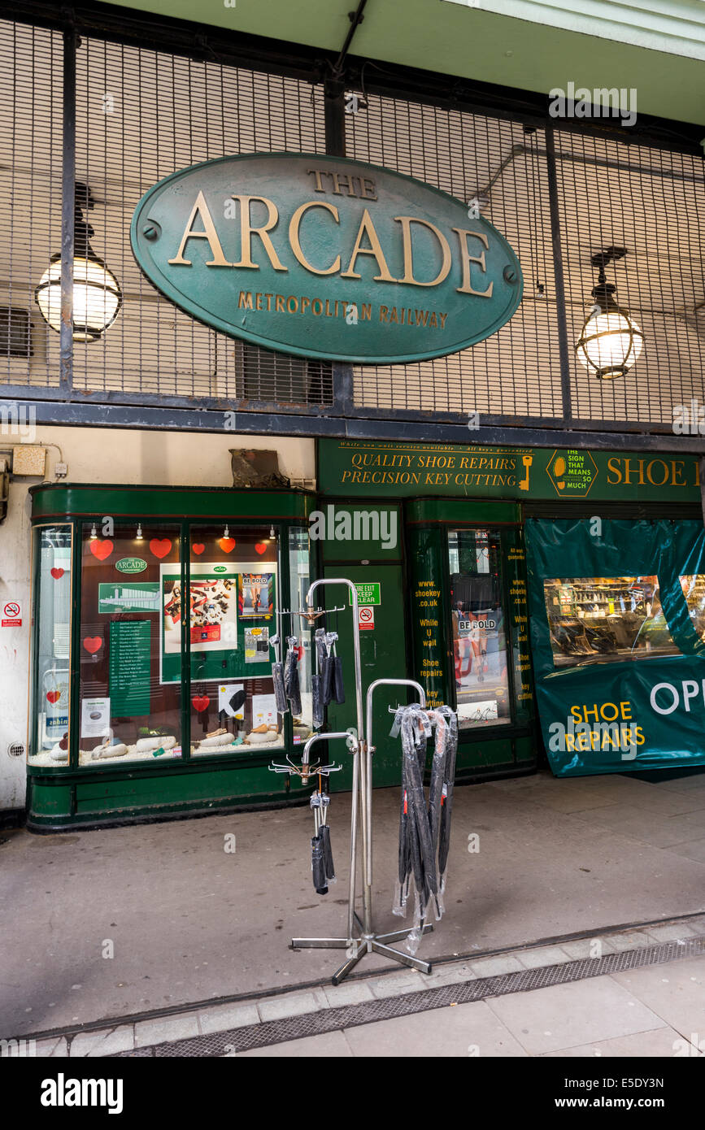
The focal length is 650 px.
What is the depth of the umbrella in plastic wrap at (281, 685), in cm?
440.6
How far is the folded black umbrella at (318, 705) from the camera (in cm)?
395.5
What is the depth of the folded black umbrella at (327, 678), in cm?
386.3
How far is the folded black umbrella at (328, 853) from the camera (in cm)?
349.4
